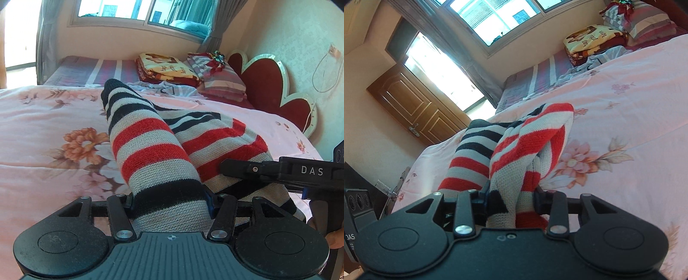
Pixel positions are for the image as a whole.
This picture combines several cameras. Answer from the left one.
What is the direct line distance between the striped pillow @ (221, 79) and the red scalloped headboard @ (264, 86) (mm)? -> About 499 mm.
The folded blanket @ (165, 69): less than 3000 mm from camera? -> Yes.
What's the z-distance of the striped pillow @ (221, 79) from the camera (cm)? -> About 125.6 cm.
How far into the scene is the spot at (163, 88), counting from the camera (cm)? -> About 97.5 cm.
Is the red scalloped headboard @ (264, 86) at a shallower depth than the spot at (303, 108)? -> No.
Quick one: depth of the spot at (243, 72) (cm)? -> About 157.6 cm.
